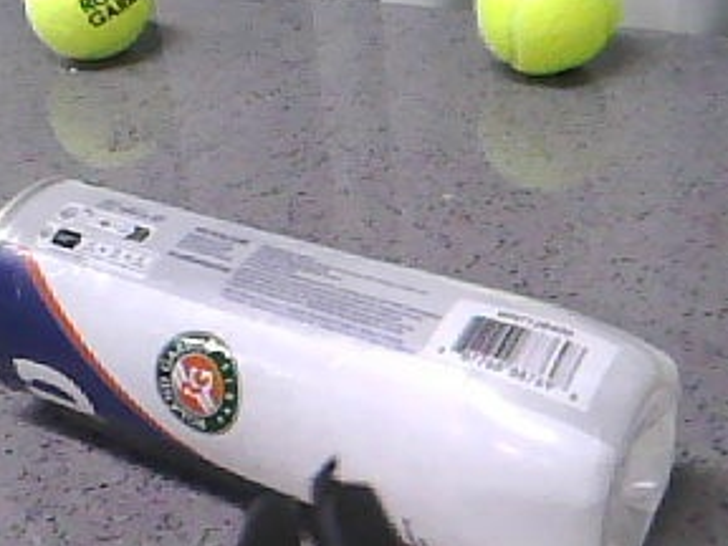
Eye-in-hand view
1. Give the depth of point (x=304, y=428) relative to the camera.
[A] 34.1 cm
[B] 58.0 cm
[C] 168.1 cm
[D] 98.7 cm
A
2. How far from point (x=693, y=446) is point (x=259, y=304)?
[A] 1.6 cm
[B] 3.3 cm
[C] 14.4 cm
[D] 6.9 cm
C
3. Does the camera see point (x=693, y=446) at a greater distance than point (x=711, y=16)?
[A] Yes
[B] No
B
4. How far does point (x=623, y=193) lie from the point of view of this shot?
[A] 52.1 cm
[B] 17.4 cm
[C] 90.1 cm
[D] 30.1 cm
A
